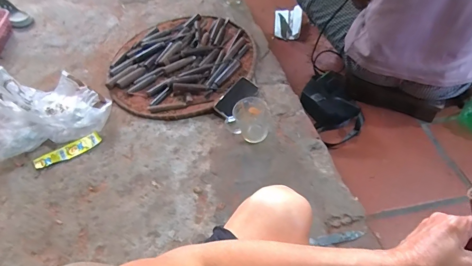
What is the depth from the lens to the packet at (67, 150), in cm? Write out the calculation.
Edges: (34, 167), (100, 137)
Actual size across the line of sight ≈ 20.4 cm
Apparent size = √((100 - 34)² + (167 - 137)²) = 72 px
Focal length ≈ 330 px
Distance from the camera = focal length × actual size / apparent size = 330 × 20.4 / 72 = 93.5 cm
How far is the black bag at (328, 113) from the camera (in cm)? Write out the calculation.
Edges: (314, 75), (348, 140)
Actual size across the line of sight ≈ 23.0 cm
Apparent size = √((348 - 314)² + (140 - 75)²) = 73 px
Distance from the camera = focal length × actual size / apparent size = 330 × 23.0 / 73 = 104.0 cm
